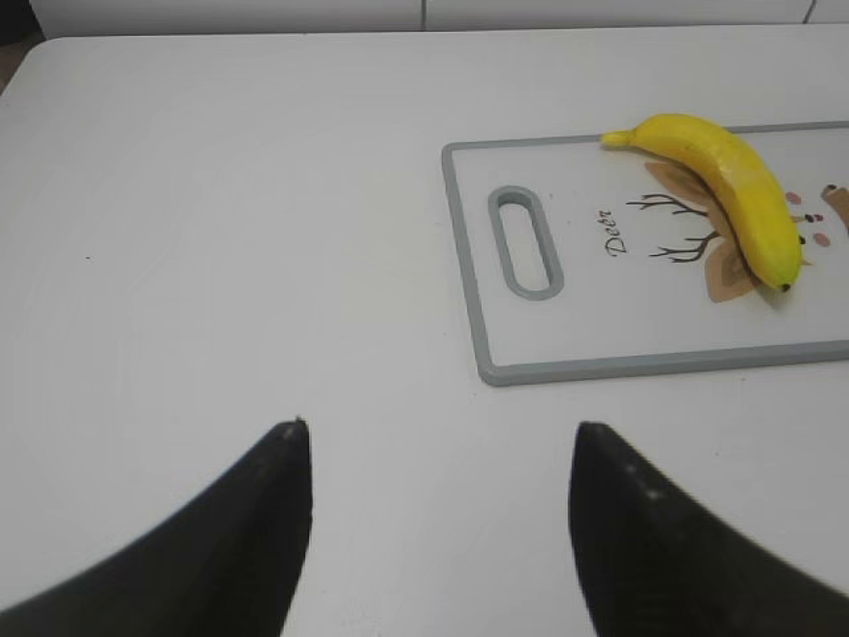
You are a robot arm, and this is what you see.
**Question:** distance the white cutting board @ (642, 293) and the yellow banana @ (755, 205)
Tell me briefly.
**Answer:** About 10.0 cm apart.

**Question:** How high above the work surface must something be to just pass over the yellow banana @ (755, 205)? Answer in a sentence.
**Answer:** Its top is 3.9 cm up.

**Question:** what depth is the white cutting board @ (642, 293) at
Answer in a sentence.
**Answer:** The white cutting board @ (642, 293) sits about 43.4 cm away.

